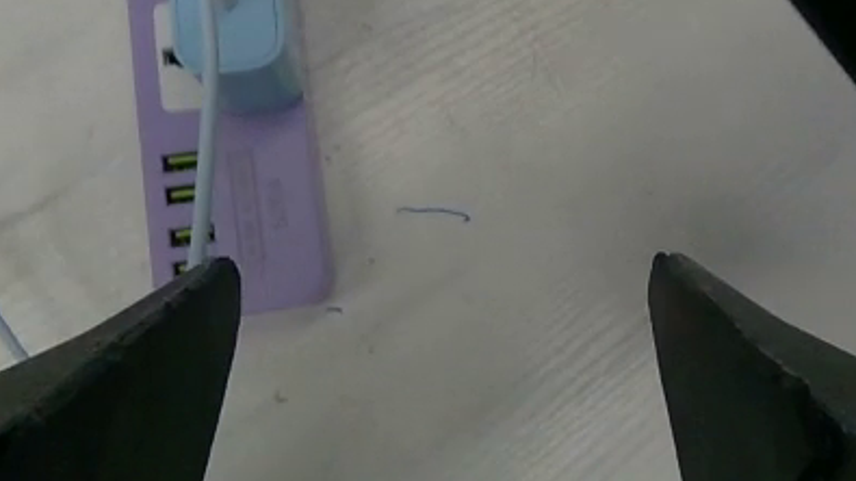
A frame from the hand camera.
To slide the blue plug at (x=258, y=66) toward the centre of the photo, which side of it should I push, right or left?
Left
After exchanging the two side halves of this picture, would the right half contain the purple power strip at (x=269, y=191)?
Yes
